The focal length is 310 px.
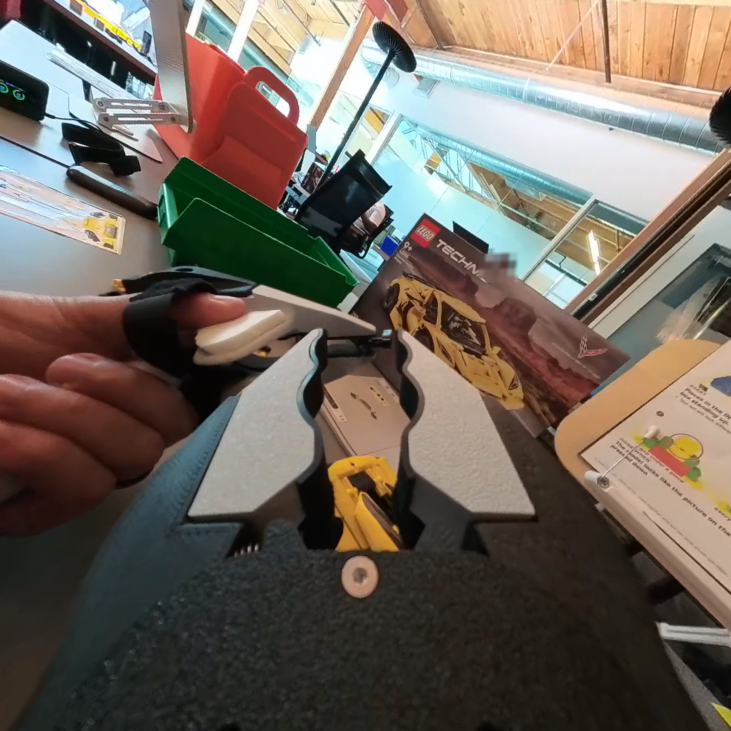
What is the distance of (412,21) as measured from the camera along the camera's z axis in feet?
14.483

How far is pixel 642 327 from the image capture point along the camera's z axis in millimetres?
3087

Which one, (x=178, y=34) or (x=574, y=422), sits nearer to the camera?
(x=574, y=422)

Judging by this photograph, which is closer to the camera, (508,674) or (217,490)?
(508,674)

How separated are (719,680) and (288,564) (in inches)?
110.61

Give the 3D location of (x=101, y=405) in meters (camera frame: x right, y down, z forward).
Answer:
(-0.103, 0.016, 0.120)

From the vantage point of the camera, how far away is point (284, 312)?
0.487 feet

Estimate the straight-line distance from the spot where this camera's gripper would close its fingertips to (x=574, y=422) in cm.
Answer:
37.7

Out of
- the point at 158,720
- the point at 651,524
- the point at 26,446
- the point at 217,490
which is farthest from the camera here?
the point at 651,524

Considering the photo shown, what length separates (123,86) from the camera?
2.060m

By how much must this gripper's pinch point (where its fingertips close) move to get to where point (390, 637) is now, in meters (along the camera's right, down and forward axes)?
(0.004, 0.054, -0.109)

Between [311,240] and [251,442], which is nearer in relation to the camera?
[251,442]

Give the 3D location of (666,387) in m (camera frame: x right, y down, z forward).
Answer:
(0.369, 0.027, 0.376)

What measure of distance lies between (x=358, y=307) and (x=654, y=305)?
12.489 feet

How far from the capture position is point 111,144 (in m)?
0.540

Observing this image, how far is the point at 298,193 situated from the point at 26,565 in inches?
142.39

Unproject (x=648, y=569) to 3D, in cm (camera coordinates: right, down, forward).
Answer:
(206.3, 148.6, 223.5)

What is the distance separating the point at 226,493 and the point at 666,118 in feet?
12.300

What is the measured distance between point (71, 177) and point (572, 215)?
4.624 meters

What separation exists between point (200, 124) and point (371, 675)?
105.5 cm

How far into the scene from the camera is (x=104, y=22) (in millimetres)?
1958

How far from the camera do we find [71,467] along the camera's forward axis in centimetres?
11.0

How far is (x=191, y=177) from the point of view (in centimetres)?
51.3

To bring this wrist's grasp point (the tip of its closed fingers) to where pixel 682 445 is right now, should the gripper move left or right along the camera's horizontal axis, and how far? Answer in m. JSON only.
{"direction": "right", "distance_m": 0.360}

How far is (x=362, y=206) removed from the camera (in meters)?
1.800

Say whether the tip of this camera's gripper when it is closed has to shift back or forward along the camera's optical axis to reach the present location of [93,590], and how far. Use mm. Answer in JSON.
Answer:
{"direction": "back", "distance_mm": 101}

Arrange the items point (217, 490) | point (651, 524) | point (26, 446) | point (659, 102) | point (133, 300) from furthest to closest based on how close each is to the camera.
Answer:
1. point (659, 102)
2. point (651, 524)
3. point (133, 300)
4. point (26, 446)
5. point (217, 490)
